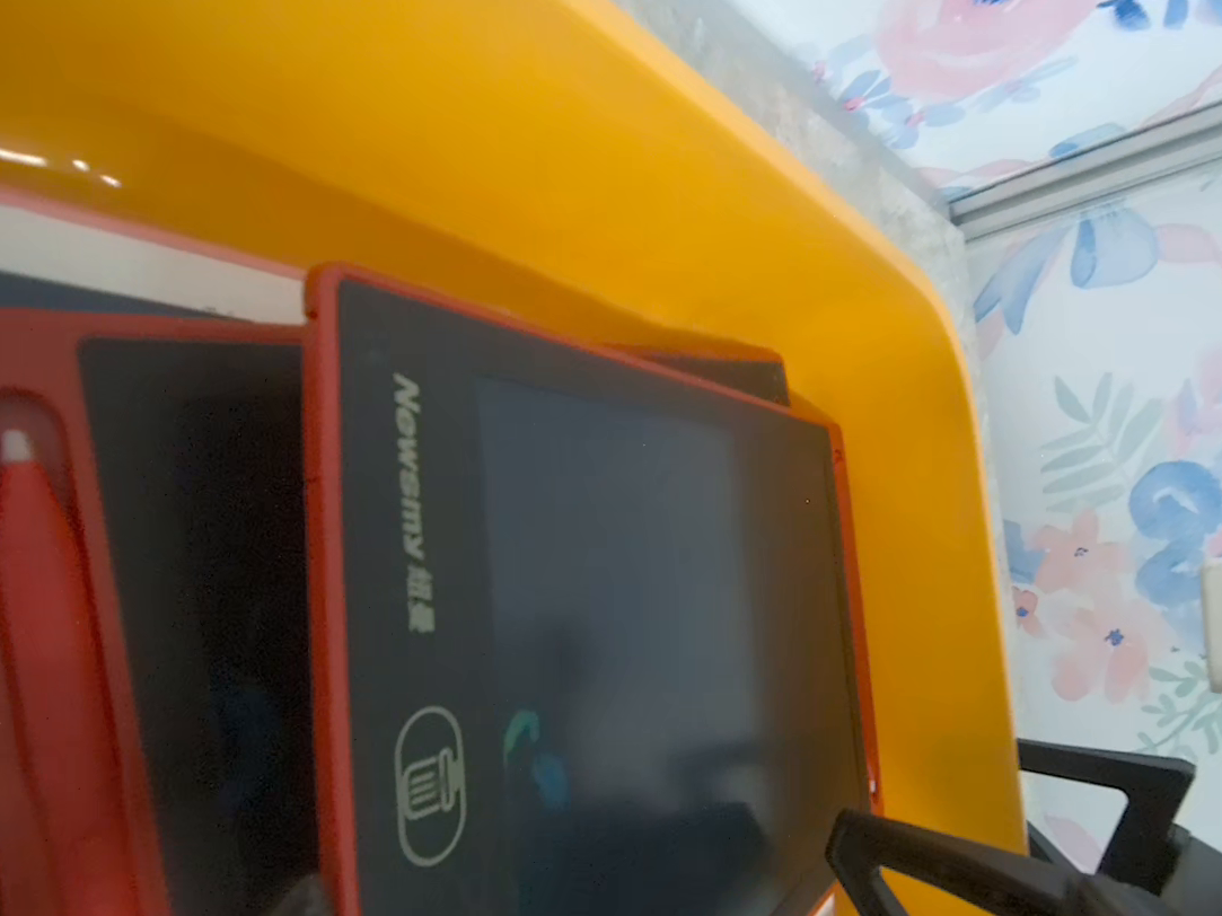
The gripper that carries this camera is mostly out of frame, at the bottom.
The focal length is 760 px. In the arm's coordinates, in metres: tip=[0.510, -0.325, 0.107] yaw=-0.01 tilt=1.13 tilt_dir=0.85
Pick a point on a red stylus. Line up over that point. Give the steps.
Red stylus: pixel (42, 591)
Going straight down, the gripper lands at: (504, 876)
Offset right in the picture ~ -0.055 m
Offset up in the picture ~ 0.037 m
Picture right, in the arm's axes = (cos(yaw), sin(yaw)) = (cos(-0.01), sin(-0.01)) = (1.000, -0.010)
Picture up, in the arm's axes = (-sin(yaw), cos(yaw)) = (0.010, 1.000)
Move = offset right * picture right + offset up * picture up = -0.055 * (1.000, -0.010) + 0.037 * (0.010, 1.000) = (-0.055, 0.038) m
Goal = tip + move = (0.510, -0.325) + (-0.055, 0.038) = (0.455, -0.287) m
Distance to move = sqrt((-0.055)**2 + 0.038**2) = 0.067 m
Already lined up (within 0.02 m)? 0.067 >= 0.02, so no
